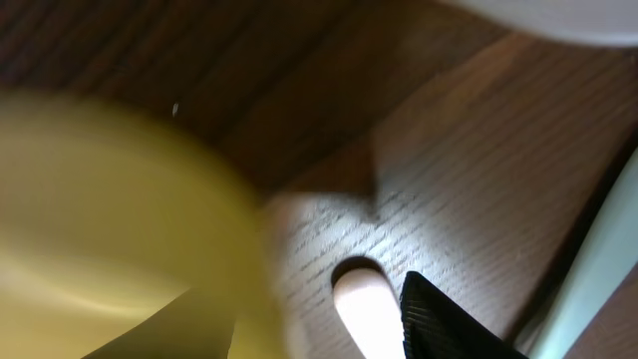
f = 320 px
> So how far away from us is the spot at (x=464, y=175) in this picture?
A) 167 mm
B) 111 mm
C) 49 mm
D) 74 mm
B) 111 mm
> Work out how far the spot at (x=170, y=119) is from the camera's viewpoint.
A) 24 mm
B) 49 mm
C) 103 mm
C) 103 mm
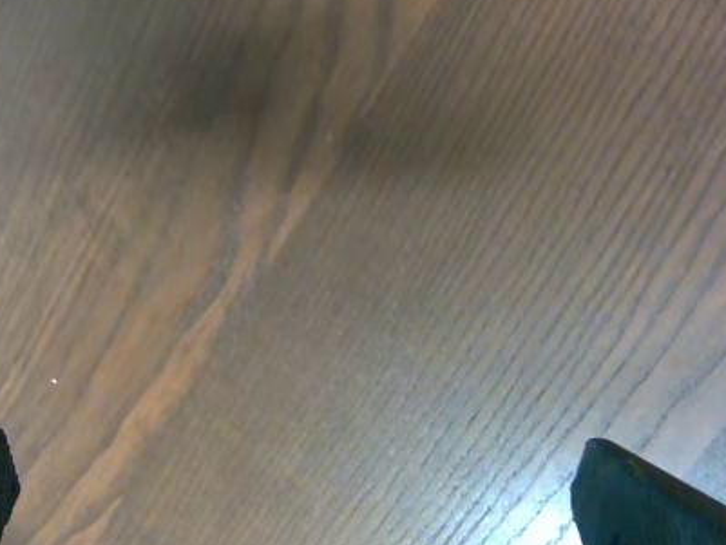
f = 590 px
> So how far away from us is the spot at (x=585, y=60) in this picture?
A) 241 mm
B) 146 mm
A) 241 mm
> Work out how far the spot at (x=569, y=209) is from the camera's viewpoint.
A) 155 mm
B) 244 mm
B) 244 mm
